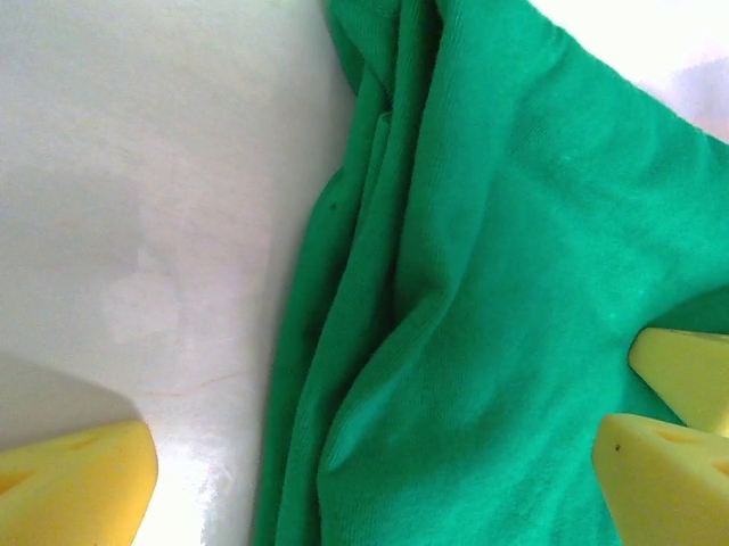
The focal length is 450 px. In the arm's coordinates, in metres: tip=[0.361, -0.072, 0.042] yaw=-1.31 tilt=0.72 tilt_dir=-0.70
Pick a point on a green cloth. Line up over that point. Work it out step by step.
Green cloth: at (519, 209)
Where the gripper would land: (341, 420)
Error right in the image ~ 0.060 m
Error up in the image ~ 0.050 m
Image right, in the arm's axes = (cos(yaw), sin(yaw)) = (cos(-1.31), sin(-1.31)) = (0.258, -0.966)
Image up, in the arm's axes = (-sin(yaw), cos(yaw)) = (0.966, 0.258)
Move = error right * image right + error up * image up = 0.060 * (0.258, -0.966) + 0.050 * (0.966, 0.258) = (0.064, -0.045) m
Target = tip + move = (0.361, -0.072) + (0.064, -0.045) = (0.425, -0.117) m
Length of the move = sqrt(0.064**2 + (-0.045)**2) = 0.078 m
Lined up before the move (within 0.02 m)? 0.078 >= 0.02, so no
